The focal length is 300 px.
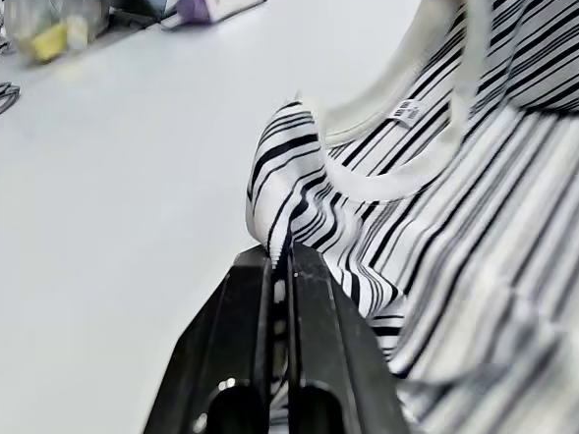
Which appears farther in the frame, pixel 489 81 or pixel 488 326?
pixel 489 81

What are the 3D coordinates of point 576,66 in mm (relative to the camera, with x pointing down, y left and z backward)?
(-89, -170, -180)

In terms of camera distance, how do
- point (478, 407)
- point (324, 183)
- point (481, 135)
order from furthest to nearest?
point (481, 135) > point (324, 183) > point (478, 407)

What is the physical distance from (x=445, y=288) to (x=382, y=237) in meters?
0.036

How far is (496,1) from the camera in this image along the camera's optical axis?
17.8 centimetres

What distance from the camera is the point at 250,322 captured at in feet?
0.195

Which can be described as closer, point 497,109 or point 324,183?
point 324,183

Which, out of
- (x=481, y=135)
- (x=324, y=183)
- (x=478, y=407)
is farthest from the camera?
(x=481, y=135)

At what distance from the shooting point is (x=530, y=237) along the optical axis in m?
0.135

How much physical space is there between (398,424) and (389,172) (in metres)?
0.145

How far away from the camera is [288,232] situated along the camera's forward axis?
0.086 metres

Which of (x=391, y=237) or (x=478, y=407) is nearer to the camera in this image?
(x=478, y=407)

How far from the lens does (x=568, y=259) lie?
12.7 cm

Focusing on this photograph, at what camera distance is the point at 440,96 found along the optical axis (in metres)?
0.192

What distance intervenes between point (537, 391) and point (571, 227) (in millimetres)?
76

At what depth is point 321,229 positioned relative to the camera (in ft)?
0.421

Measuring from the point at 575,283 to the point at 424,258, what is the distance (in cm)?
6.2

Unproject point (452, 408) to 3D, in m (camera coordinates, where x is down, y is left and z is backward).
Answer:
(0.067, -0.057, -0.100)

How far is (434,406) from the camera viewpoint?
102mm

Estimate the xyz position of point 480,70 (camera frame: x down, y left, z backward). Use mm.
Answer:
(-90, -117, -191)

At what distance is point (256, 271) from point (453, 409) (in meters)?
0.089

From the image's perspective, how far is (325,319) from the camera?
0.060 meters

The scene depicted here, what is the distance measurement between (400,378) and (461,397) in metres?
0.020
